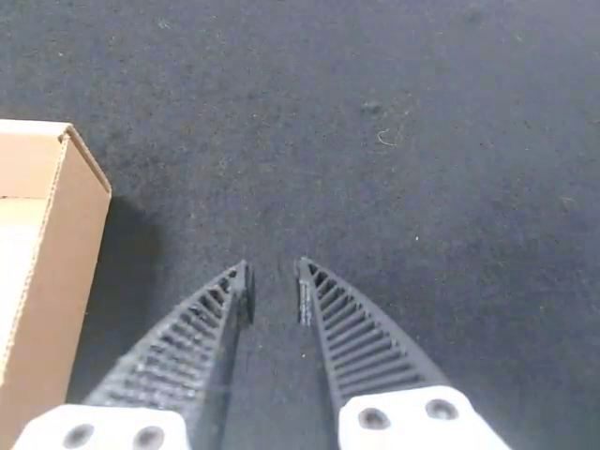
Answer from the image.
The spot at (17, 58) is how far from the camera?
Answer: Approximately 242 millimeters.
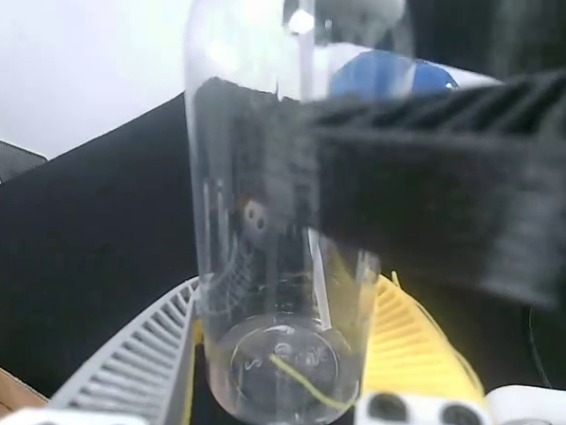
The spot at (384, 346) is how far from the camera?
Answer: Approximately 96 millimeters.
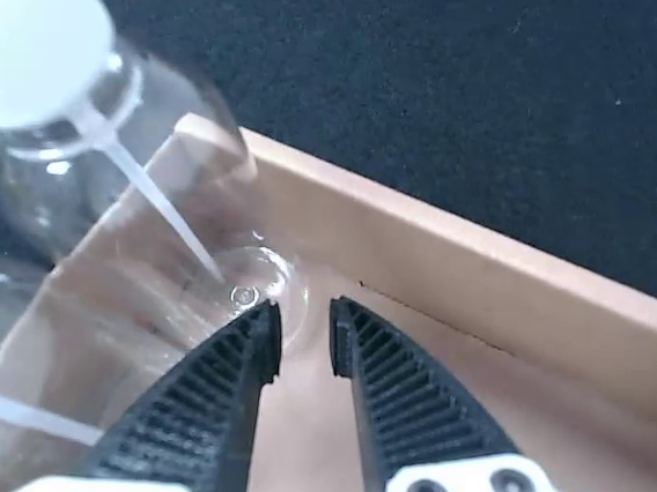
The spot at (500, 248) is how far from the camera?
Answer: Approximately 111 millimeters.
